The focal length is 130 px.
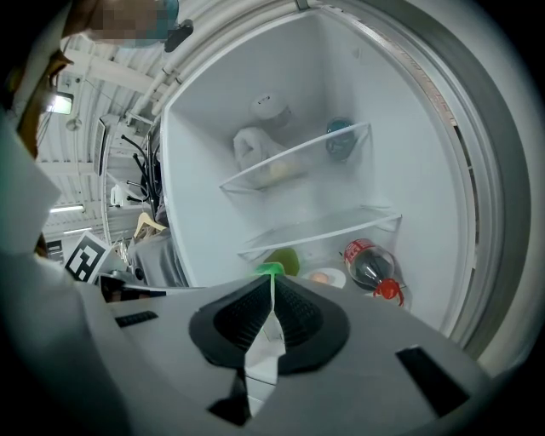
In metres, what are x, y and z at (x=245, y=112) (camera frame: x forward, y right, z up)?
(0.333, -0.086, 0.318)

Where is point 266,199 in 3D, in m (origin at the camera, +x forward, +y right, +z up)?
(0.601, -0.030, 0.074)

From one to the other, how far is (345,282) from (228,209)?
0.399 m

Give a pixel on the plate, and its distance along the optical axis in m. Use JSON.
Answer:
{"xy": [338, 278], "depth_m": 0.342}

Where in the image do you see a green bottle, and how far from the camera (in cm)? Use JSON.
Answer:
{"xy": [283, 259], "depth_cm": 39.2}

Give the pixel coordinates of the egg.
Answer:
(320,278)

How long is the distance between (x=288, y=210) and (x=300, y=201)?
0.223 ft

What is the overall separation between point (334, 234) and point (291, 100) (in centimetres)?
41.7

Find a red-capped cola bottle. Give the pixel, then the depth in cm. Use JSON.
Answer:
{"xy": [368, 262], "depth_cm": 23.6}

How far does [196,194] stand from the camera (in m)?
0.278

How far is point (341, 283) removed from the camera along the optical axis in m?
0.313

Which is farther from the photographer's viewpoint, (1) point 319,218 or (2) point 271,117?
(1) point 319,218

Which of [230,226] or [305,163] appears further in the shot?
[305,163]

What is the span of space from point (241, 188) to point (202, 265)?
0.959 feet

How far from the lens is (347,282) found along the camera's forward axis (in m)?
0.314

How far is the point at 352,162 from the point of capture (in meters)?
0.387

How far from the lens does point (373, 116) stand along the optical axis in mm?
170

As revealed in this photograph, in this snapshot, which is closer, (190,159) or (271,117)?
(190,159)

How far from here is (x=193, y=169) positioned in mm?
284

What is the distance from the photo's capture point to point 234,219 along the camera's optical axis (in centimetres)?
38.2

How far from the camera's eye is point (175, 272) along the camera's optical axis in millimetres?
400

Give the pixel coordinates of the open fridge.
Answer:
(410, 153)
